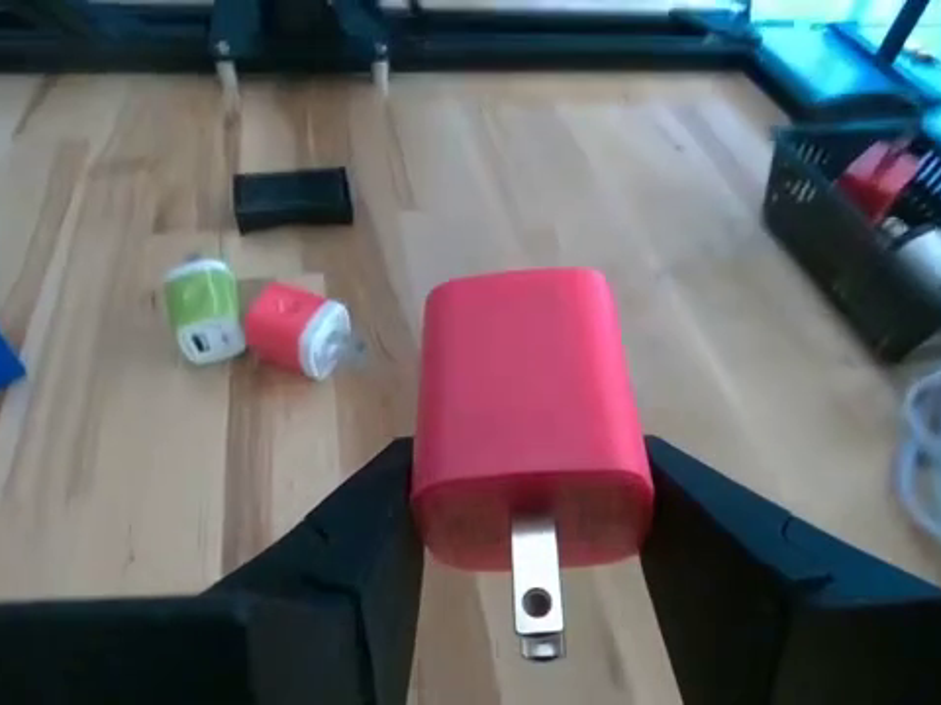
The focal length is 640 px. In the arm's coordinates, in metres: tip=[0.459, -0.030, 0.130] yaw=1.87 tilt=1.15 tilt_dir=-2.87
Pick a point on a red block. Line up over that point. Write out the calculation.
Red block: at (528, 402)
Going straight down, the gripper lands at: (538, 459)
Gap right in the picture ≈ -0.006 m
Gap up in the picture ≈ -0.012 m, after correcting for the viewing angle (in raw pixels, the point is above the landing spot)
Picture right, in the arm's axes = (cos(yaw), sin(yaw)) = (cos(1.87), sin(1.87)) = (-0.295, 0.956)
Picture up, in the arm's axes = (-sin(yaw), cos(yaw)) = (-0.956, -0.295)
Move = gap right * picture right + gap up * picture up = -0.006 * (-0.295, 0.956) + (-0.012) * (-0.956, -0.295) = (0.013, -0.002) m
Target = tip + move = (0.459, -0.030) + (0.013, -0.002) = (0.472, -0.032) m
Length of the move = sqrt(0.013^2 + (-0.002)^2) = 0.013 m
Already lined up (within 0.02 m)? 0.013 < 0.02, so yes
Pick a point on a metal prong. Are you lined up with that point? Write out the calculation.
Metal prong: at (534, 578)
Going straight down, the gripper lands at: (538, 459)
Gap right in the picture ≈ -0.004 m
Gap up in the picture ≈ -0.030 m
Picture right, in the arm's axes = (cos(yaw), sin(yaw)) = (cos(1.87), sin(1.87)) = (-0.295, 0.956)
Picture up, in the arm's axes = (-sin(yaw), cos(yaw)) = (-0.956, -0.295)
Move = gap right * picture right + gap up * picture up = -0.004 * (-0.295, 0.956) + (-0.030) * (-0.956, -0.295) = (0.030, 0.005) m
Target = tip + move = (0.459, -0.030) + (0.030, 0.005) = (0.489, -0.025) m
Length of the move = sqrt(0.030^2 + 0.005^2) = 0.030 m
Lined up (within 0.02 m)? 0.030 >= 0.02, so no
